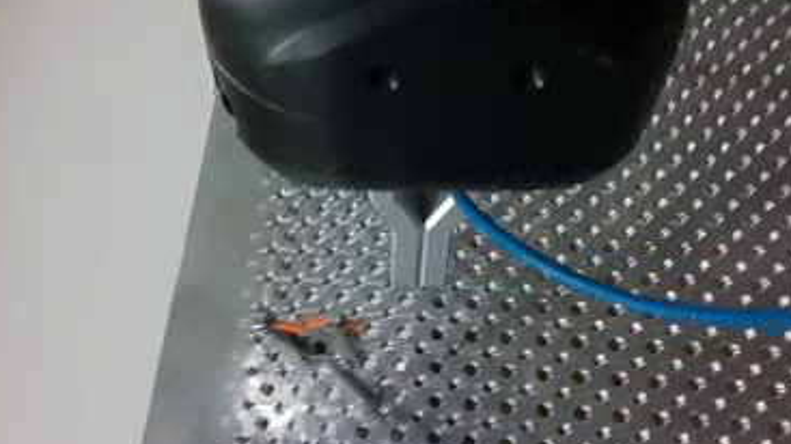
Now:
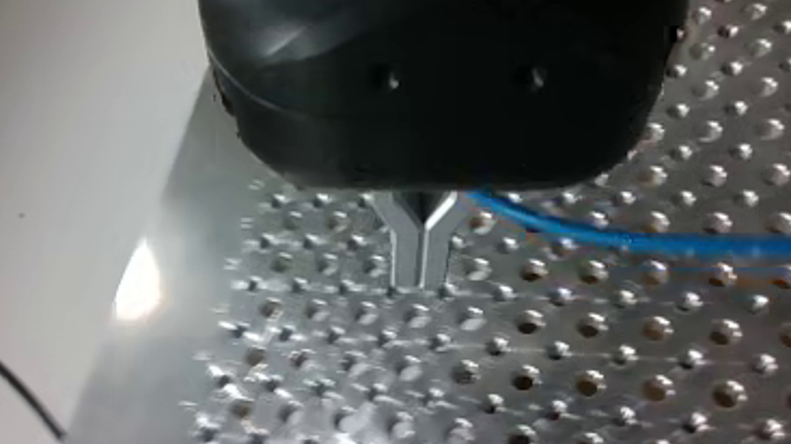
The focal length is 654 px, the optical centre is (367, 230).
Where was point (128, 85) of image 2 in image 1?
[109, 272]
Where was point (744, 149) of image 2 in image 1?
[564, 391]
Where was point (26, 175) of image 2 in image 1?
[29, 357]
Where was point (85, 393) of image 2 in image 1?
out of view
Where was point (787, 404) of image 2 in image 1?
out of view
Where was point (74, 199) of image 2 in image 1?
[76, 385]
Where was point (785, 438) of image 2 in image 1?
out of view
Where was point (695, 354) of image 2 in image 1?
out of view
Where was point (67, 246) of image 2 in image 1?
[77, 430]
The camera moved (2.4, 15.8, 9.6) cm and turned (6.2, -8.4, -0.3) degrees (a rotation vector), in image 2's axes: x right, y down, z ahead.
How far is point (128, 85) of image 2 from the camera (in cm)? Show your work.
In image 1: (109, 272)
Lens distortion: small
With the camera's turn undone = (109, 272) rotated by (-6.2, 8.4, 0.3) degrees = (212, 339)
Shift in y = 339 - 85 = 254 px
Pixels from centre = 339 - 230 = 109 px
Depth = (focal length * move down - pixels from centre * move ahead) / shift = (654 * 15.8 - 109 * 9.6) / 254 = (10333.2 - 1046.4) / 254 = 9286.8 / 254 = 36.6 cm
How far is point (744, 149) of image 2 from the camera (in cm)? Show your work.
In image 1: (564, 391)
Lens distortion: small
With the camera's turn undone = (564, 391) rotated by (-6.2, 8.4, 0.3) degrees = (682, 482)
Shift in y = 482 - 149 = 333 px
Pixels from centre = 482 - 230 = 252 px
Depth = (focal length * move down - pixels from centre * move ahead) / shift = (654 * 15.8 - 252 * 9.6) / 333 = (10333.2 - 2419.2) / 333 = 7914 / 333 = 23.8 cm
